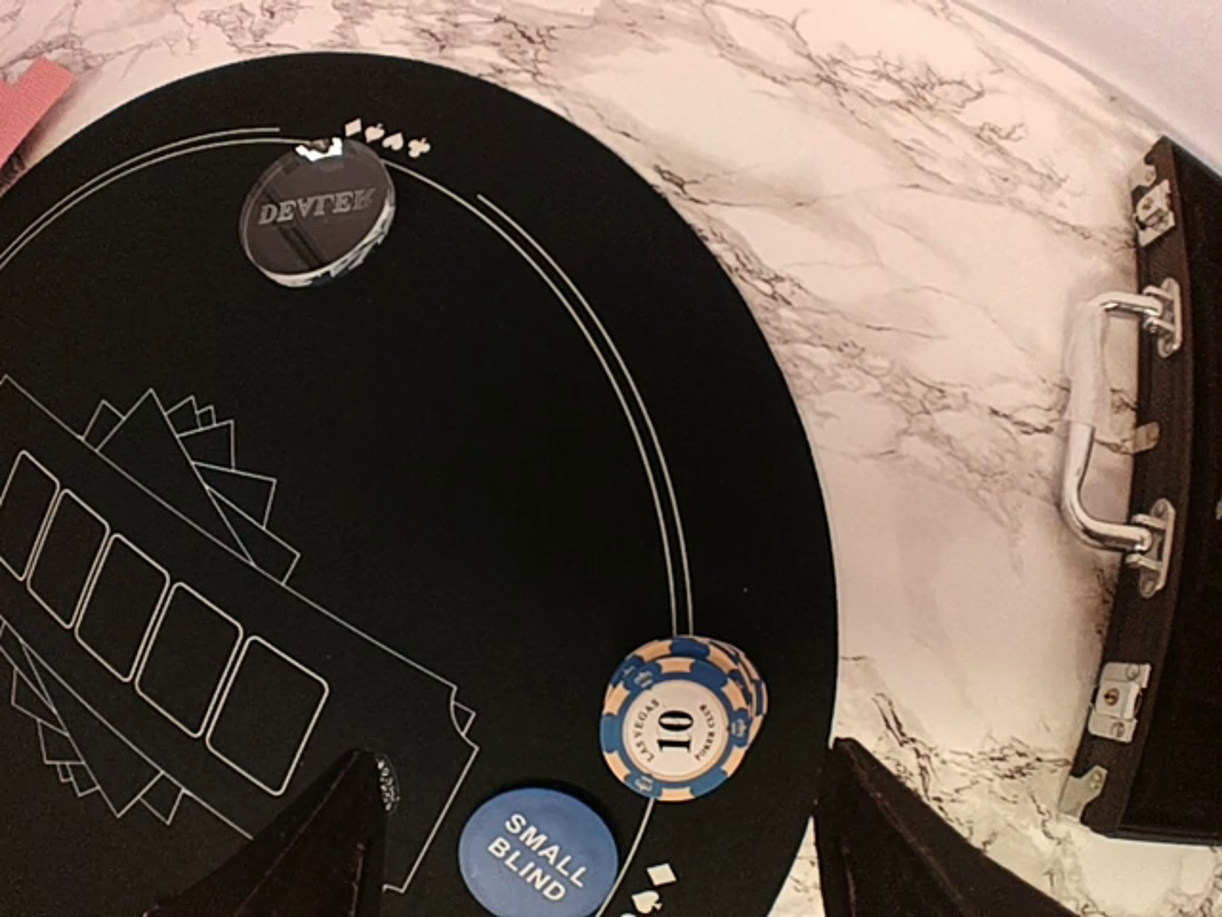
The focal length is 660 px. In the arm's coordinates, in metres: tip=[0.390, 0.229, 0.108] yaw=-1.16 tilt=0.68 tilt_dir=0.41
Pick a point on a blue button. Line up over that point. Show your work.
Blue button: pixel (537, 851)
Going straight down, the gripper lands at: (599, 714)
Gap right in the picture ≈ -0.018 m
Gap up in the picture ≈ -0.047 m
Picture right, in the arm's axes = (cos(yaw), sin(yaw)) = (cos(-1.16), sin(-1.16)) = (0.399, -0.917)
Picture up, in the arm's axes = (-sin(yaw), cos(yaw)) = (0.917, 0.399)
Move = gap right × picture right + gap up × picture up = -0.018 × (0.399, -0.917) + (-0.047) × (0.917, 0.399) = (-0.050, -0.002) m
Target = tip + move = (0.390, 0.229) + (-0.050, -0.002) = (0.340, 0.227) m
Distance to move = √((-0.050)² + (-0.002)²) = 0.050 m
Lined up before moving (within 0.02 m)? 0.050 ≥ 0.02, so no
